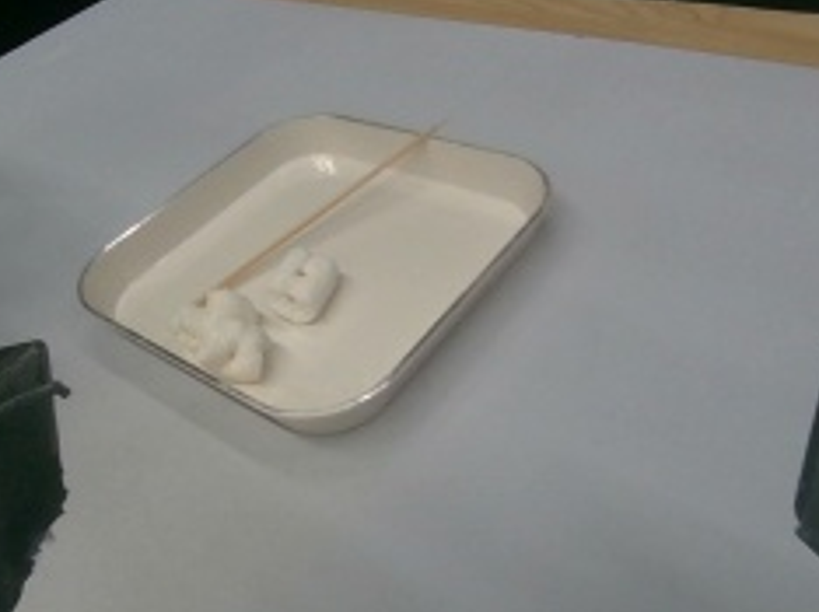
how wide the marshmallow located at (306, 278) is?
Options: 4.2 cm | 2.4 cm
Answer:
2.4 cm
